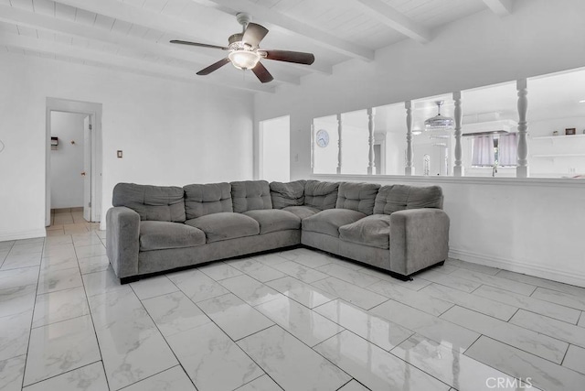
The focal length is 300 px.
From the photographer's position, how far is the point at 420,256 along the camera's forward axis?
9.41 ft

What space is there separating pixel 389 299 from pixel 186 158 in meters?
4.70

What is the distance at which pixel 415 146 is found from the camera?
973 centimetres

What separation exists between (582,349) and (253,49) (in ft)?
10.5

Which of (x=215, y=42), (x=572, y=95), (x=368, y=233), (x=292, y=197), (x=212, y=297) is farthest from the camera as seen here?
(x=572, y=95)

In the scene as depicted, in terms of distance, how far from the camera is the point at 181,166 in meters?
5.79

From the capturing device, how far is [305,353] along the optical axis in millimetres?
1660

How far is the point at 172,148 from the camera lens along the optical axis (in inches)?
223

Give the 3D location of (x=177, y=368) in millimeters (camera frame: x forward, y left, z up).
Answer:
(1536, 578, -871)

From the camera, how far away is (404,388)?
1.39 meters

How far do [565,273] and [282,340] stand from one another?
107 inches

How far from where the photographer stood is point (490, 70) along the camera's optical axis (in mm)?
3150

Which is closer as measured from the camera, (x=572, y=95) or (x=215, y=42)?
(x=215, y=42)

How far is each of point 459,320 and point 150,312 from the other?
2.12m

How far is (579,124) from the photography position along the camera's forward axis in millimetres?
6625

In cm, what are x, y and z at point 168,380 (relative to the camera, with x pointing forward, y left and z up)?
(145, 59, -88)

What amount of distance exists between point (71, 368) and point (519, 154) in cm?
394

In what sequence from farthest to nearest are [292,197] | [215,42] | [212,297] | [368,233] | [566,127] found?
[566,127], [292,197], [215,42], [368,233], [212,297]

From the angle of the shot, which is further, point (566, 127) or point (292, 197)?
point (566, 127)

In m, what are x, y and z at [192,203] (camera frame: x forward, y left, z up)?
(3.62, 1.19, -0.10)

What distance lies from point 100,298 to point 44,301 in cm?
39

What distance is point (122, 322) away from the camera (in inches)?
78.9

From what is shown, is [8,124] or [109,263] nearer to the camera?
[109,263]
